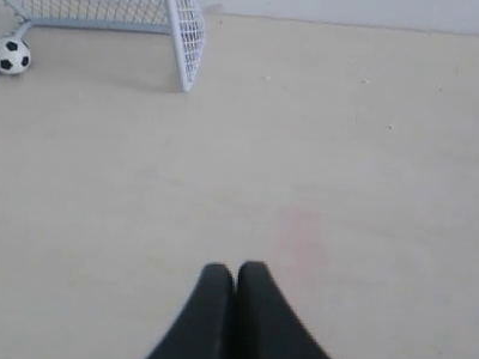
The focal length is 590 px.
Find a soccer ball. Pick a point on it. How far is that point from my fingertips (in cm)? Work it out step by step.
Where the fingertips would meet: at (237, 304), depth ~ 12.0 cm
Soccer ball: at (8, 53), depth ~ 55.9 cm
Ahead = object depth - fingertip depth = 55.9 - 12.0 = 43.9 cm
Right of the fingertips ~ -21.7 cm
Down from the fingertips ~ -12.1 cm
Total distance = sqrt(ahead**2 + right**2 + down**2) = sqrt(43.9**2 + (-21.7)**2 + (-12.1)**2) = 50.4 cm
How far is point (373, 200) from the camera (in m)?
0.442
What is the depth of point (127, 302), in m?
0.398
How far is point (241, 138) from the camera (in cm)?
49.5
